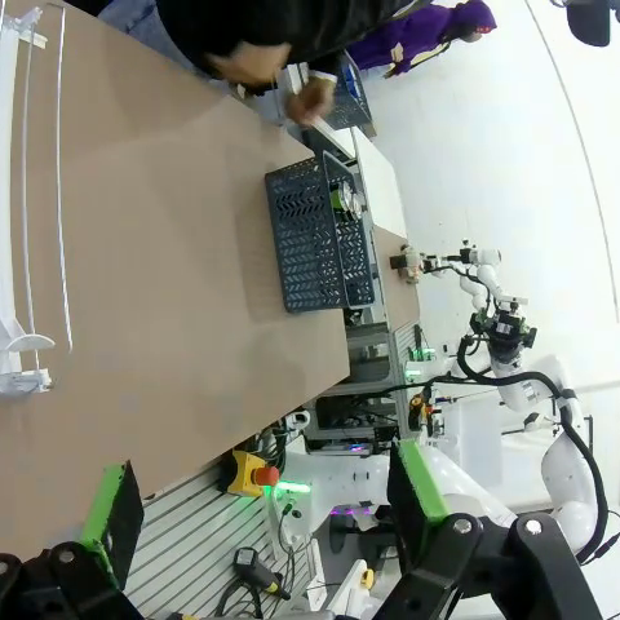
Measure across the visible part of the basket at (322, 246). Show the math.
Physical size ≈ 28.2 cm
Opposite edges: (307, 159), (330, 307)
Apparent size = sqrt((330 - 307)^2 + (307 - 159)^2) = 150 px
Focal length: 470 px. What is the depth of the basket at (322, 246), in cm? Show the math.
Depth = focal length * physical size / apparent size = 470 * 28.2 / 150 = 88.4 cm
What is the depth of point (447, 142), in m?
4.13
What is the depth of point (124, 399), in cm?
48.5
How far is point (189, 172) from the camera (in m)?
0.64
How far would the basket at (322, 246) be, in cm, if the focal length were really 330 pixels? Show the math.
Depth = focal length * physical size / apparent size = 330 * 28.2 / 150 = 62.0 cm
